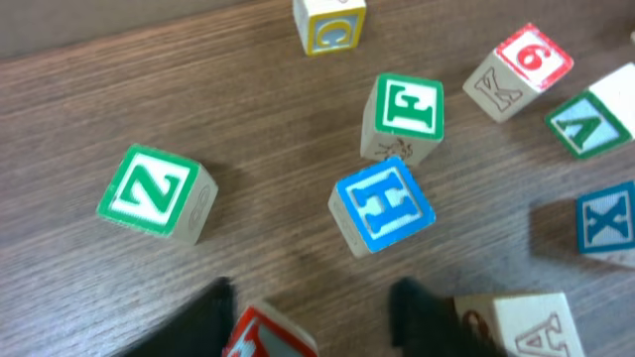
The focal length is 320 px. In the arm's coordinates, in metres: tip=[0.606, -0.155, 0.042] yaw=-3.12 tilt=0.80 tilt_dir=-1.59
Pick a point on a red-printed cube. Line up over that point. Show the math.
Red-printed cube: at (268, 340)
Spot straight below the gripper: (311, 293)
Error right in the image: about -0.014 m
Error up in the image: about -0.015 m
Image right, in the arm's axes = (cos(yaw), sin(yaw)) = (cos(-3.12), sin(-3.12)) = (-1.000, -0.022)
Image up, in the arm's axes = (-sin(yaw), cos(yaw)) = (0.022, -1.000)
Move = error right * image right + error up * image up = -0.014 * (-1.000, -0.022) + (-0.015) * (0.022, -1.000) = (0.014, 0.015) m
Goal = tip + move = (0.606, -0.155) + (0.014, 0.015) = (0.620, -0.140) m
Distance to move = sqrt(0.014^2 + 0.015^2) = 0.021 m
Lined up before the move (within 0.02 m)? 0.021 >= 0.02, so no
